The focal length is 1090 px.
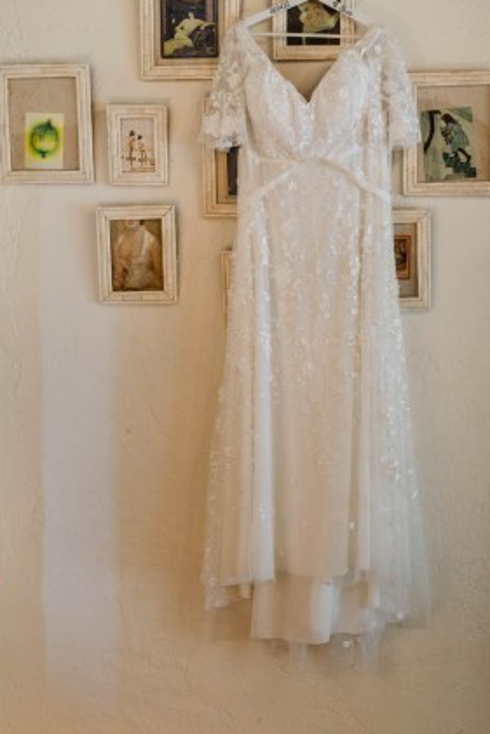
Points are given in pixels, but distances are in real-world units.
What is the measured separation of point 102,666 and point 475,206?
1.66 m

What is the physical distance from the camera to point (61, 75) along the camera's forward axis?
2.92 m

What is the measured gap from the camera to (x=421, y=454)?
118 inches

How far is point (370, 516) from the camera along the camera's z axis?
2815 millimetres

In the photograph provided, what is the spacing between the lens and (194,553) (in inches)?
121

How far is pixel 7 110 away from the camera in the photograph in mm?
2952

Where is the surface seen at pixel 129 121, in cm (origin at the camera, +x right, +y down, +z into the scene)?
(-31, -67, 293)

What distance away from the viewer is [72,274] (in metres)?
3.02

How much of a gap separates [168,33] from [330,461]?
122 centimetres

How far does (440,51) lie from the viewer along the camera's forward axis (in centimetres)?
286

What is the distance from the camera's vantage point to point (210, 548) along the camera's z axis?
9.61 feet

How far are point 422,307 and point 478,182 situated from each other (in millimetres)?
364

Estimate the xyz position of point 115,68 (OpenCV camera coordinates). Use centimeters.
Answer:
(-35, -81, 294)

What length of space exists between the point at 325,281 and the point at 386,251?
174mm

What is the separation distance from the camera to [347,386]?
281cm

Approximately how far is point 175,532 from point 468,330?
99 cm

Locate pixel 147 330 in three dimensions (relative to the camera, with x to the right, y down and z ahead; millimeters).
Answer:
(-272, -102, 3019)

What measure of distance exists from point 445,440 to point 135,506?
0.89 metres
